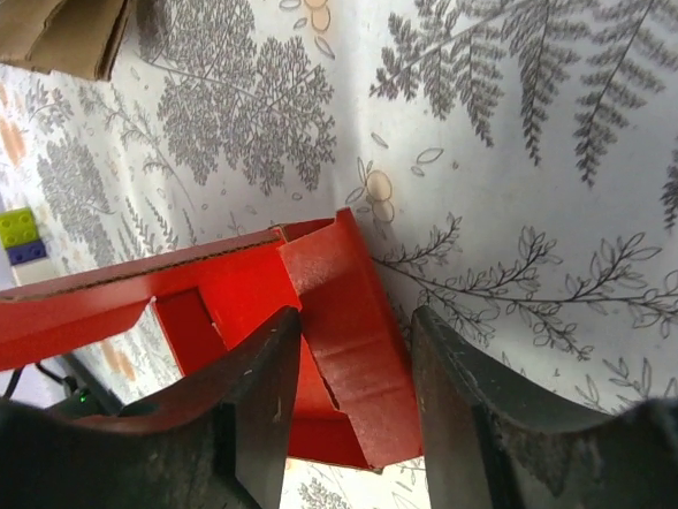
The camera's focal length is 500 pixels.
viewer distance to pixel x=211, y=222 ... 23.5 centimetres
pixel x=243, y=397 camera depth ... 7.9 centimetres
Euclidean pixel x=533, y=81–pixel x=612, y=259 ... 4.3 centimetres
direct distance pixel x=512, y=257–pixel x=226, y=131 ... 12.8 centimetres
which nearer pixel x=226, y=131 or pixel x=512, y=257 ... pixel x=512, y=257
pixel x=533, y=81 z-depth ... 10.8 centimetres
